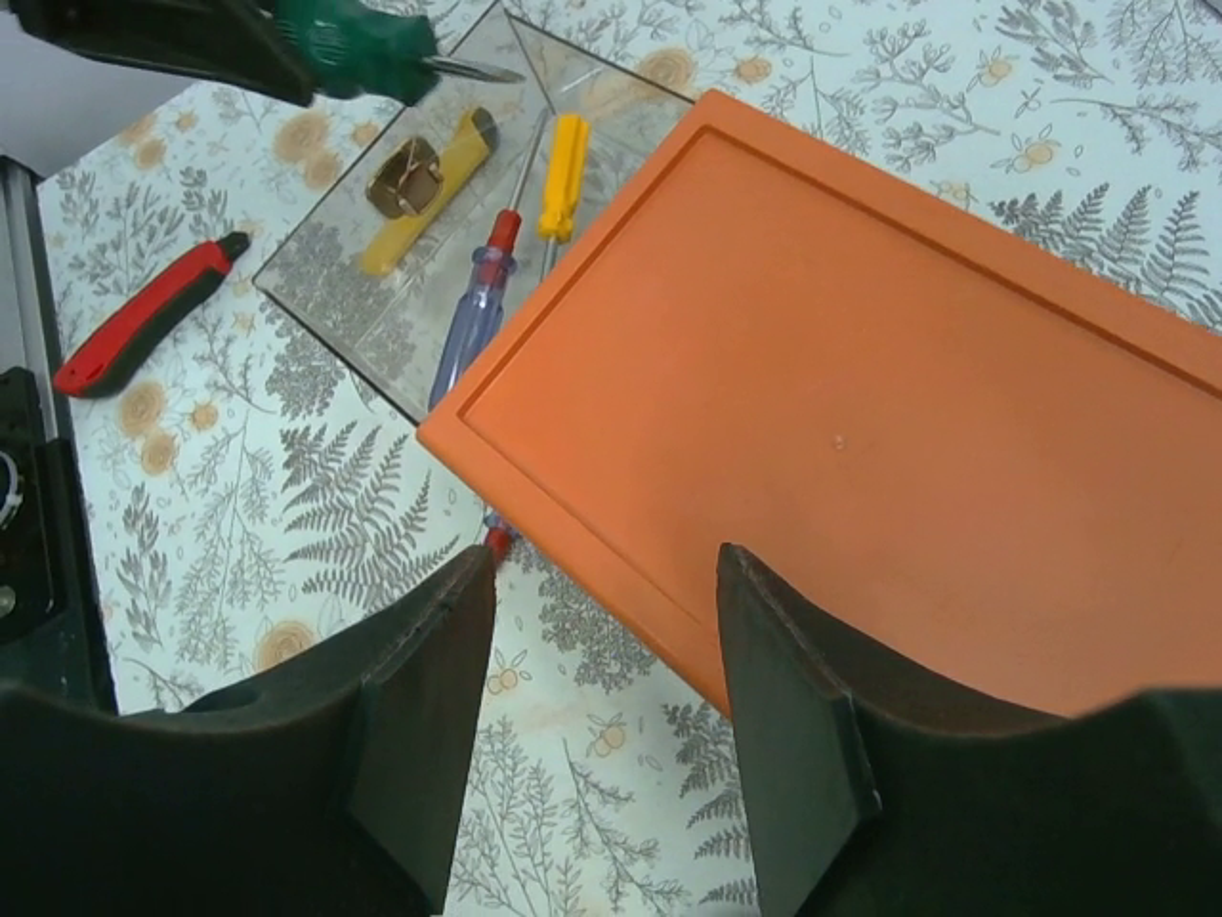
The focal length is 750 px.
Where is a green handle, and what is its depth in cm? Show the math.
Position in the image: (358, 48)
Endpoints: (293, 44), (428, 56)
Size in pixels = sqrt((428 - 293)**2 + (56 - 44)**2) = 136 px
Real size ~ 4.7 cm
Depth = focal length * real size / size in pixels = 750 * 4.7 / 136 = 25.9 cm
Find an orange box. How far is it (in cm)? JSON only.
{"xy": [787, 358], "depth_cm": 22.9}
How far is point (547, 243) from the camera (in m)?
0.333
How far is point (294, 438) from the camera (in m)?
0.453
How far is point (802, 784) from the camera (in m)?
0.082
